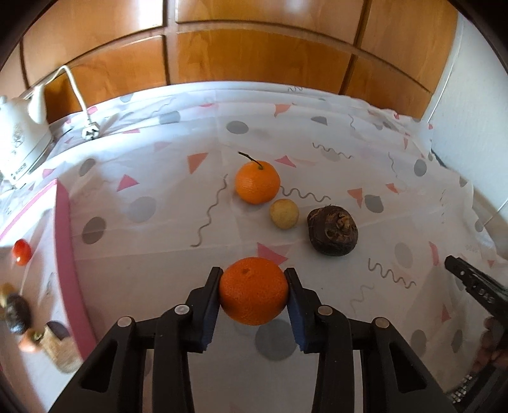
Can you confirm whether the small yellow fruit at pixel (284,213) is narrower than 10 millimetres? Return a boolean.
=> false
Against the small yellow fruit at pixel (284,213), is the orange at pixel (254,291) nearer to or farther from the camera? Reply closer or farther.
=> closer
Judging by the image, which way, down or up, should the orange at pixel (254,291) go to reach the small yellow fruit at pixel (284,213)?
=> up
